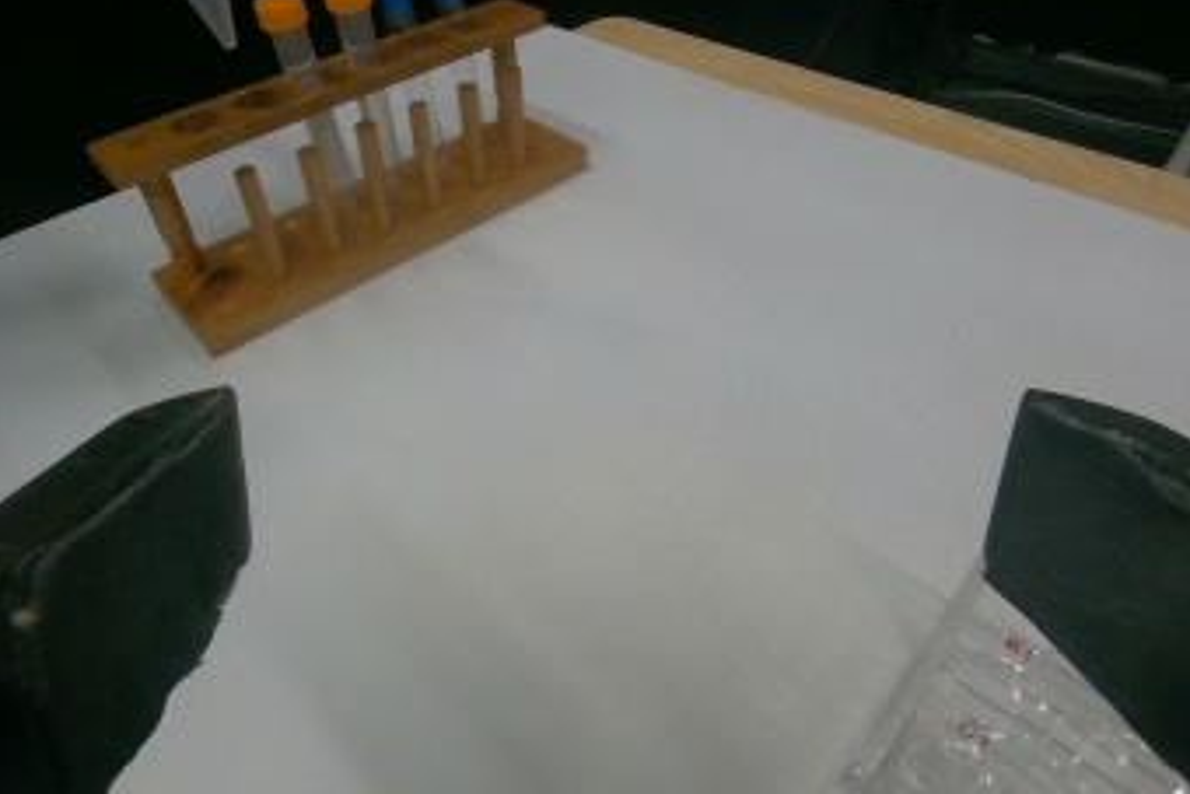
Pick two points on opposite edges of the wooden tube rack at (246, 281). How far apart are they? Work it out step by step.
Actual size ≈ 19.9 cm
Edge pixels: (167, 243), (522, 114)
Apparent size = √((522 − 167)² + (243 − 114)²) = 378 px
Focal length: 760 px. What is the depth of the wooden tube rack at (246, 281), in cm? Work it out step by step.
Depth = focal length × actual size ÷ apparent size = 760 × 19.9 ÷ 378 = 40.0 cm
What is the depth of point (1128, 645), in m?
0.071
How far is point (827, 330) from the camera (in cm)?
34.2
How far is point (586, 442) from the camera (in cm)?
30.3
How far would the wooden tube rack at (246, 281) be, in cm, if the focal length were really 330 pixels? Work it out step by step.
Depth = focal length × actual size ÷ apparent size = 330 × 19.9 ÷ 378 = 17.4 cm
